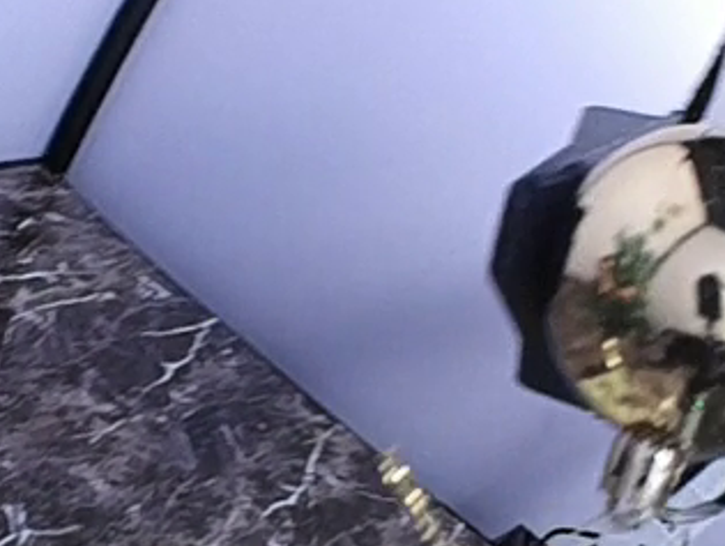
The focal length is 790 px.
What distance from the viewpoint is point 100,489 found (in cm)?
55.1

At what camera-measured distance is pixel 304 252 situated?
887 millimetres

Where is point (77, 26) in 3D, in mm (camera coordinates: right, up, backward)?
(-328, 286, -842)

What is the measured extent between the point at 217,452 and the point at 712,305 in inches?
24.33

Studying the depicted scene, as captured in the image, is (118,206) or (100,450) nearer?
(100,450)

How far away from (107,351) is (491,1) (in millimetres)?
505

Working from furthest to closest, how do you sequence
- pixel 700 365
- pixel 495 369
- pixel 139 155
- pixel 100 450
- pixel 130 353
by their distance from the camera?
pixel 139 155, pixel 495 369, pixel 130 353, pixel 100 450, pixel 700 365

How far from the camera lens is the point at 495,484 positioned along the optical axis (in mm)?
858

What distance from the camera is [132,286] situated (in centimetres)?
79.9

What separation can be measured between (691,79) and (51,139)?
750mm

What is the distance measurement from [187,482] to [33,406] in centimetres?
13.9

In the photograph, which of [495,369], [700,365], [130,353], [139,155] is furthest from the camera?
[139,155]

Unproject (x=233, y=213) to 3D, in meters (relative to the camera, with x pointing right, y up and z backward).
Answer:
(-0.150, 0.070, -0.910)

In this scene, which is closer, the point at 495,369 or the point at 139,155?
the point at 495,369

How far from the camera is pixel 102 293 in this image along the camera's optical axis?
0.756 metres

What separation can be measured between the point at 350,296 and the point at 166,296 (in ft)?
0.664

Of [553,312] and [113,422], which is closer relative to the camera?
[553,312]

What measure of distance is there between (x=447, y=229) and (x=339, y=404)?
24.2 centimetres

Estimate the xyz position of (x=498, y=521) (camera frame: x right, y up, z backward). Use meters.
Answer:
(0.155, -0.284, -0.864)

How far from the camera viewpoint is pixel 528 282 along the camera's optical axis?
113 millimetres

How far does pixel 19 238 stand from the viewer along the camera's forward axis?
74.7 cm

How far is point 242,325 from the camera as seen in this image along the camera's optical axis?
3.052 ft

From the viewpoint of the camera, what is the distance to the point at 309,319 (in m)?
0.898
